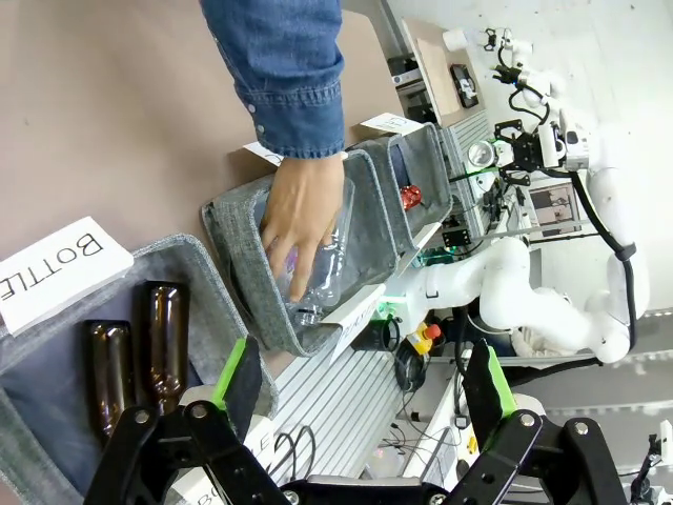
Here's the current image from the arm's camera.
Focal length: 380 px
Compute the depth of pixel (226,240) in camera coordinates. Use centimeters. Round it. About 45 centimeters
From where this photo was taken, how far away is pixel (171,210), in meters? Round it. About 0.43 meters
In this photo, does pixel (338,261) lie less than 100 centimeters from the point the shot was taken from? Yes
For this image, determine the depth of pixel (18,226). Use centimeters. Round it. About 28 centimeters
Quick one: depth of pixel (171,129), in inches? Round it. About 17 inches
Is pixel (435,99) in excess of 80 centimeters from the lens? Yes
